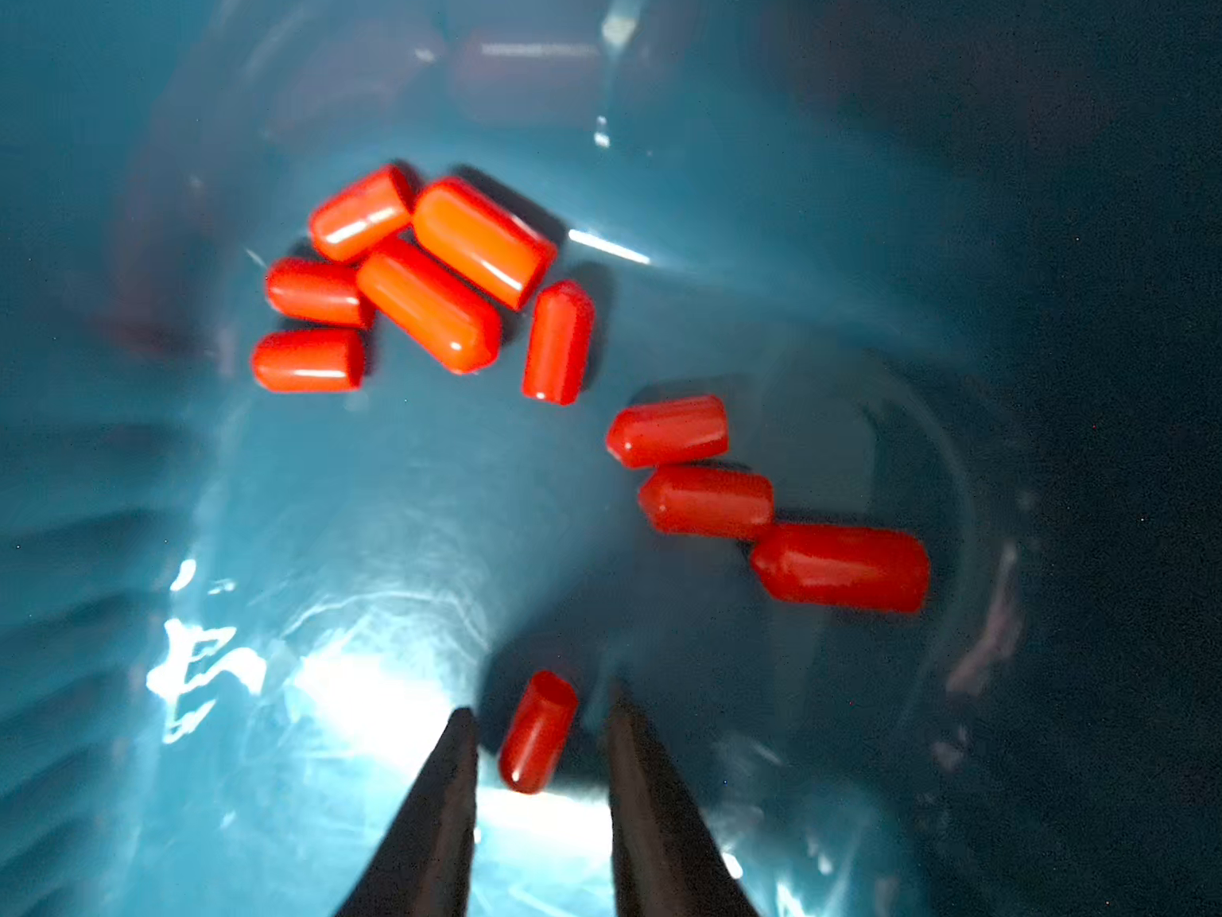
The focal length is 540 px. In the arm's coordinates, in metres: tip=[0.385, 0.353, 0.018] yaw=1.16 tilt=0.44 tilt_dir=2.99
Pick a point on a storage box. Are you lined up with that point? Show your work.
Storage box: at (43, 463)
Spot straight below the gripper: (547, 738)
Gap right in the picture ≈ -0.071 m
Gap up in the picture ≈ 0.047 m
Picture right, in the arm's axes = (cos(yaw), sin(yaw)) = (cos(1.16), sin(1.16)) = (0.399, 0.917)
Picture up, in the arm's axes = (-sin(yaw), cos(yaw)) = (-0.917, 0.399)
Move = gap right * picture right + gap up * picture up = -0.071 * (0.399, 0.917) + 0.047 * (-0.917, 0.399) = (-0.071, -0.046) m
New position = tip + move = (0.385, 0.353) + (-0.071, -0.046) = (0.314, 0.307) m
Length of the move = sqrt((-0.071)^2 + (-0.046)^2) = 0.085 m
Lined up (within 0.02 m)? 0.085 >= 0.02, so no
